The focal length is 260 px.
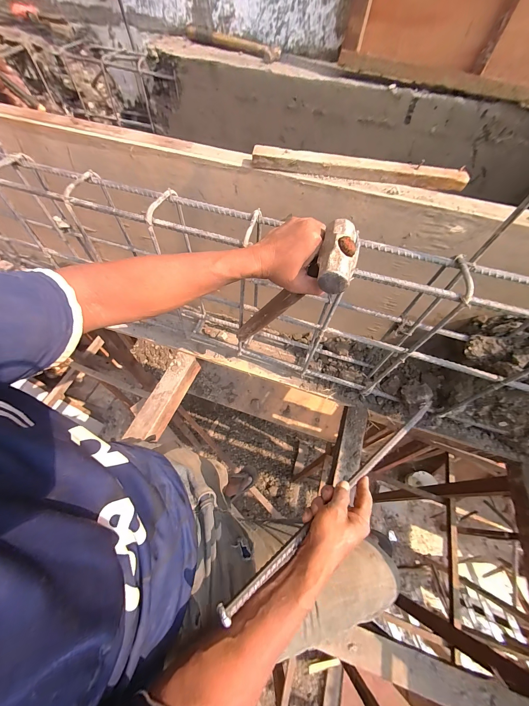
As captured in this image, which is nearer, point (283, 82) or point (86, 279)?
point (86, 279)

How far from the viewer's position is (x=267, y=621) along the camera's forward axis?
0.988 feet

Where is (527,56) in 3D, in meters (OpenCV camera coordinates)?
(0.615, -0.692, 0.614)

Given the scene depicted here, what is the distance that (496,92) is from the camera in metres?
0.643

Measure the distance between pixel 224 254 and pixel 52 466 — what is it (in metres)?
0.300

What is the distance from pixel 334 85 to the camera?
0.728 m

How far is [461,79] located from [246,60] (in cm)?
60.1

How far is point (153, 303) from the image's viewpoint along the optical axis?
0.356m

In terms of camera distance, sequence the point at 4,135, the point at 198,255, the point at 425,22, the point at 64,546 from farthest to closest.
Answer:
the point at 425,22
the point at 4,135
the point at 198,255
the point at 64,546

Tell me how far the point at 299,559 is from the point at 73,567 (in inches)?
10.24

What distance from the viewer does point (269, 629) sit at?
0.298 metres

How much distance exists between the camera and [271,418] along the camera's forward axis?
1.718 m

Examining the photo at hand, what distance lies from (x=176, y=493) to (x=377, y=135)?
1.064m

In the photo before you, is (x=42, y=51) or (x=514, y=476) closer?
(x=514, y=476)

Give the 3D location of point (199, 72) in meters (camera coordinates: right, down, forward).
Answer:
(-0.204, -0.885, 0.828)

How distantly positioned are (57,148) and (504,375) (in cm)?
95.3

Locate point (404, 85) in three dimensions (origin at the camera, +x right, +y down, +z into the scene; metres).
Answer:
(0.382, -0.732, 0.717)

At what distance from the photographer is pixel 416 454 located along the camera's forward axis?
216.1 centimetres

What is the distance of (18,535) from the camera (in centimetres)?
17.7

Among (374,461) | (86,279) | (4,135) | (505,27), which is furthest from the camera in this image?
(505,27)

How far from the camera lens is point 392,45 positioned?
69.9 cm

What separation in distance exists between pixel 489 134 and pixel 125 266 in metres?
0.992

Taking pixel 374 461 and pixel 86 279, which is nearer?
pixel 86 279
